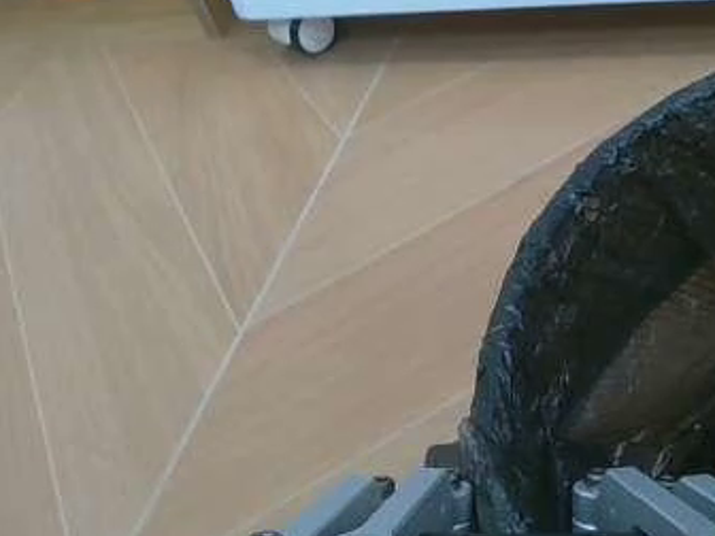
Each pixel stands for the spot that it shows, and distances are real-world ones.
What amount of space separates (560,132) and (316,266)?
0.691ft

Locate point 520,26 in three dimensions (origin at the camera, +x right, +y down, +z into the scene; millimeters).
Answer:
(144, -215, 733)

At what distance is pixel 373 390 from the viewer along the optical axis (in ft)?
1.733

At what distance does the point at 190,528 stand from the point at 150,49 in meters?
0.545

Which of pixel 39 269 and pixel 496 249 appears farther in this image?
pixel 39 269

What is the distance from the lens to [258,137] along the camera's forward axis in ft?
2.418

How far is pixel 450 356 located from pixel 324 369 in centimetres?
8.4

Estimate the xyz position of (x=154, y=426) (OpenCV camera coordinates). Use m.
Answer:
(-0.130, 0.103, 0.564)

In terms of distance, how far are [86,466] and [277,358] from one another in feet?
0.448

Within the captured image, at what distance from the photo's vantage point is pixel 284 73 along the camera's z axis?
78.8 centimetres

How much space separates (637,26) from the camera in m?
0.682

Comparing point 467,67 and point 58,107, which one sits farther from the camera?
point 58,107

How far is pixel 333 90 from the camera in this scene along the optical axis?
2.458 ft

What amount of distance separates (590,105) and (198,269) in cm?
32.5

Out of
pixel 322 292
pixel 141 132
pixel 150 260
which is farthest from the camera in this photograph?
pixel 141 132

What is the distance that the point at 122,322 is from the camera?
0.638 metres

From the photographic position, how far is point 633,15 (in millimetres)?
696

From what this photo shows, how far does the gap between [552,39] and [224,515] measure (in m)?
0.466

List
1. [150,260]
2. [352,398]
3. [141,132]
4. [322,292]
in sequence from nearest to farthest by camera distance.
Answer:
1. [352,398]
2. [322,292]
3. [150,260]
4. [141,132]

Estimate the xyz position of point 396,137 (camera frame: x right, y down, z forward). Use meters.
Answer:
(0.033, -0.106, 0.682)

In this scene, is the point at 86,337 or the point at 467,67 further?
the point at 467,67

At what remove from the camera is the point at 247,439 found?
53.4 centimetres

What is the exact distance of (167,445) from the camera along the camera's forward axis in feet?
1.805
